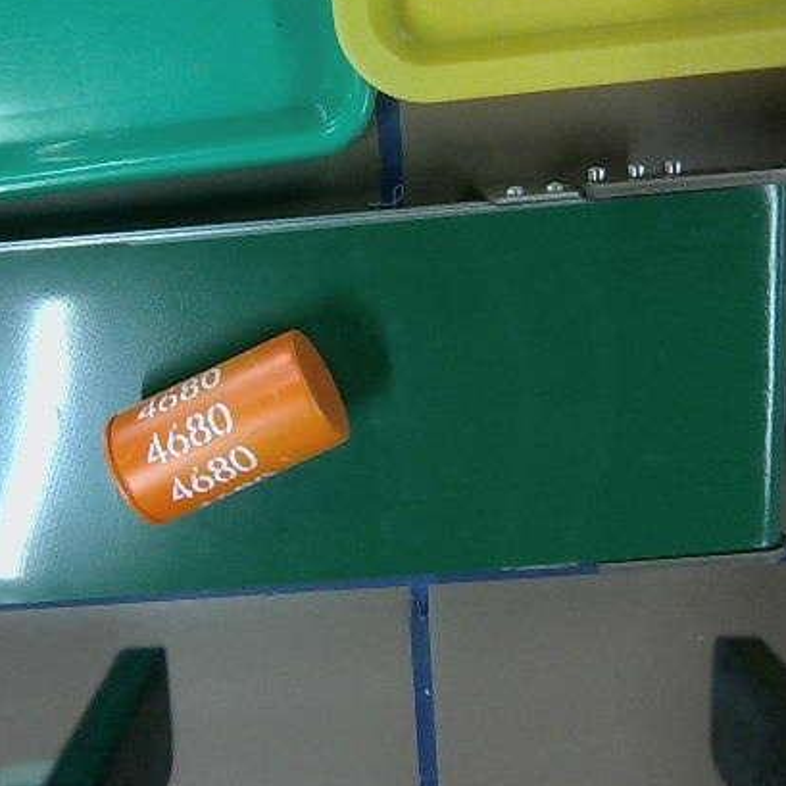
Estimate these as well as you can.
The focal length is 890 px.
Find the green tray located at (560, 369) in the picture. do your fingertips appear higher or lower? lower
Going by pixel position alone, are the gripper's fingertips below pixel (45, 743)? no
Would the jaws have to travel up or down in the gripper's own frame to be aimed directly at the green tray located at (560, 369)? up
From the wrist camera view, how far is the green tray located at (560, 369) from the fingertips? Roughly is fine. 8in
